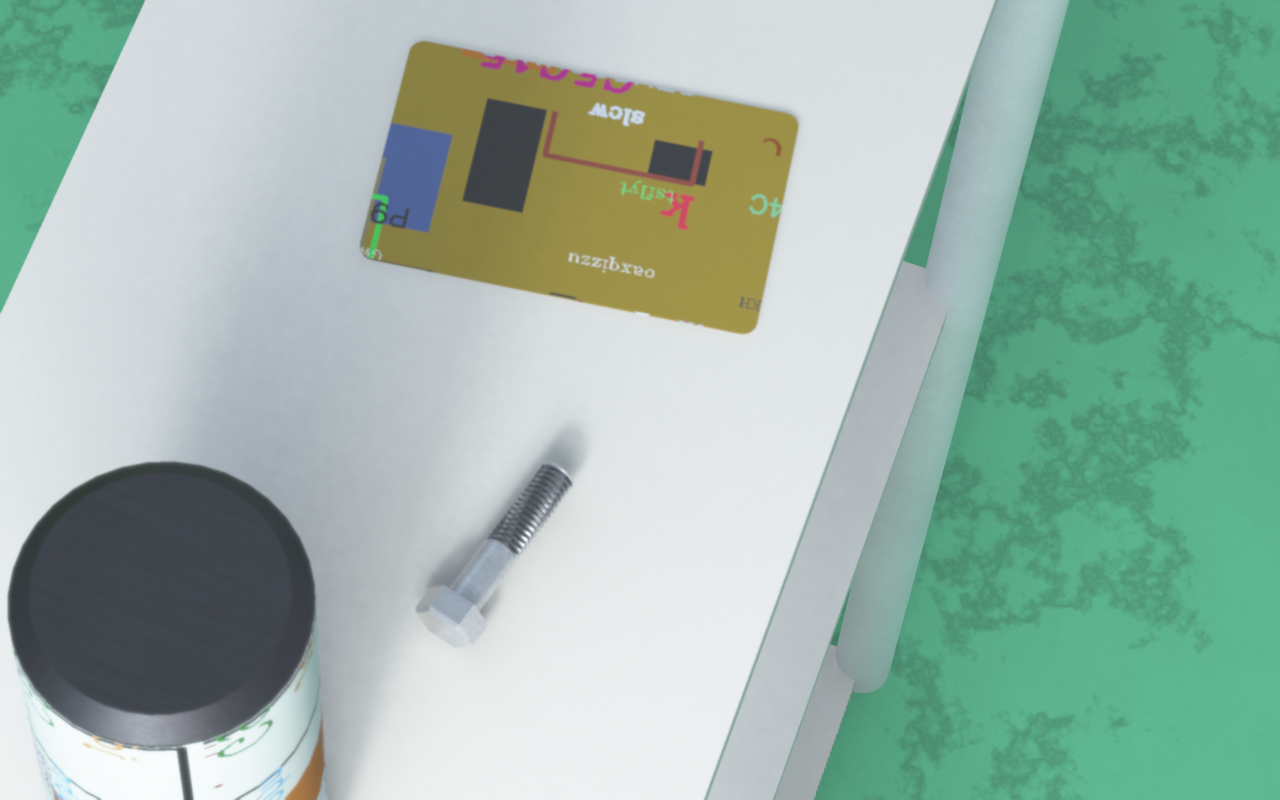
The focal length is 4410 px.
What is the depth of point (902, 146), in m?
0.953
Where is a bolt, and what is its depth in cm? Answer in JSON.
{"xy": [493, 561], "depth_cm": 89.7}
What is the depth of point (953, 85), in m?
0.960
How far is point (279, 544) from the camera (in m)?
0.762
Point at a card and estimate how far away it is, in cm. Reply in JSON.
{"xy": [581, 187], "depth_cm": 94.4}
